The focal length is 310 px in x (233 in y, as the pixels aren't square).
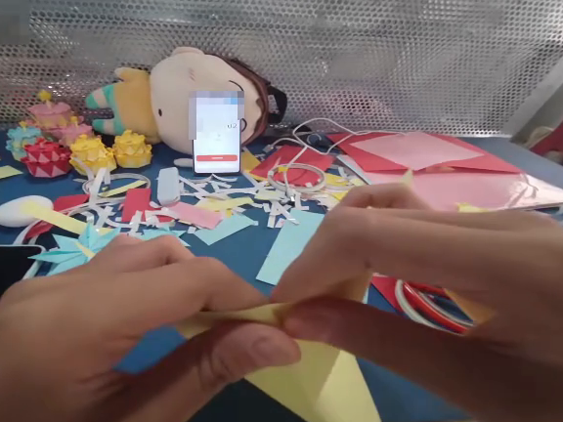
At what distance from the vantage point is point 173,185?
414 mm

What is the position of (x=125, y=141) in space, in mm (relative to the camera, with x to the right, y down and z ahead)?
(-238, -139, 430)

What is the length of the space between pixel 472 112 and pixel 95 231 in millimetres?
800

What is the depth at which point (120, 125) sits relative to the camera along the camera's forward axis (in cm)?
48.6

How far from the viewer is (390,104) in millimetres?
658

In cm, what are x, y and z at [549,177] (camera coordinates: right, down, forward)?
(46.3, -8.3, 61.0)

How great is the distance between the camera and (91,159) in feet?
1.313

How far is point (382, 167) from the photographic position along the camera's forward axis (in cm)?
54.7

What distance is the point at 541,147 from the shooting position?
7.307ft

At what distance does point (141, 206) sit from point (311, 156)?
0.309 metres

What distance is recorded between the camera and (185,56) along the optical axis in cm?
41.1

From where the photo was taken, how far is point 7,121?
536 millimetres

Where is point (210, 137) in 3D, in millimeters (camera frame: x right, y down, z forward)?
(-108, -148, 446)

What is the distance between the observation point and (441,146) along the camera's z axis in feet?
2.183
